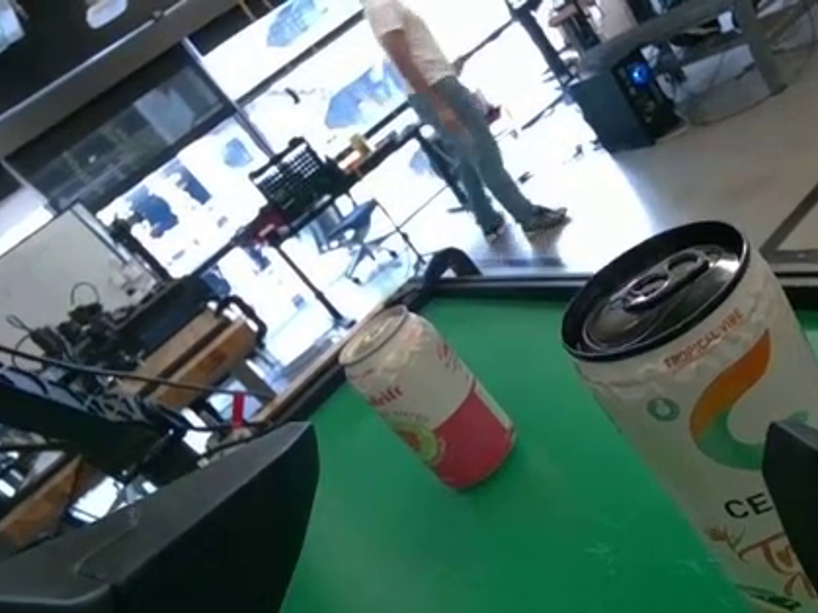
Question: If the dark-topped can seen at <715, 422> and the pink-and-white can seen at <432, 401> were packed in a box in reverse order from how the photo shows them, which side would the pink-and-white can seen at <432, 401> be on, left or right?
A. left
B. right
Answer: B

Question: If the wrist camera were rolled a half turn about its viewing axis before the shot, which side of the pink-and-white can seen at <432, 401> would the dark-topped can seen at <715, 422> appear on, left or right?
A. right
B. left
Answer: B

